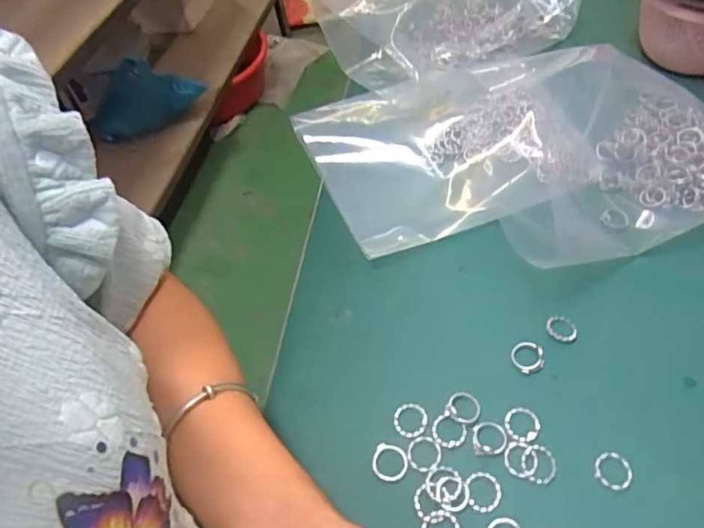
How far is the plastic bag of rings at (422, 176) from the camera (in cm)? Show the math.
Edge pixels: (321, 182), (537, 119)
True size: about 21.8 cm
Size in the image = sqrt((537 - 321)^2 + (182 - 119)^2) = 225 px
Focal length: about 560 px
Depth = focal length * true size / size in the image = 560 * 21.8 / 225 = 54.3 cm
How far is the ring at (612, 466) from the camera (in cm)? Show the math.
Edge pixels: (613, 451), (613, 491)
True size: about 2.4 cm
Size in the image = 491 - 451 = 40 px
Depth = focal length * true size / size in the image = 560 * 2.4 / 40 = 33.6 cm
